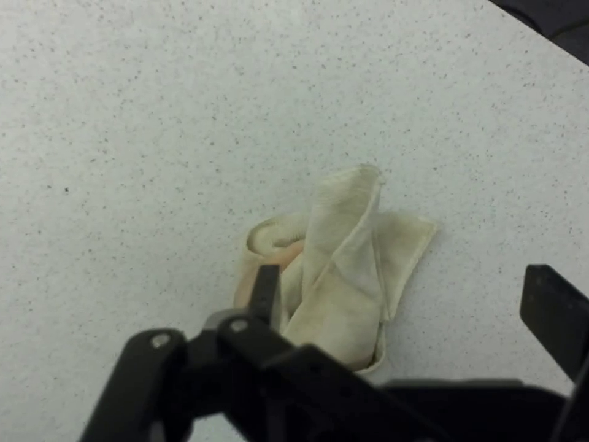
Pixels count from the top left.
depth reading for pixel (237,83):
0.30 m
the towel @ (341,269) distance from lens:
0.31 m
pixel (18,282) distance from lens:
0.34 m
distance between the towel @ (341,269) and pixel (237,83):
0.14 m
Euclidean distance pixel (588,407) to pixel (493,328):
0.31 m
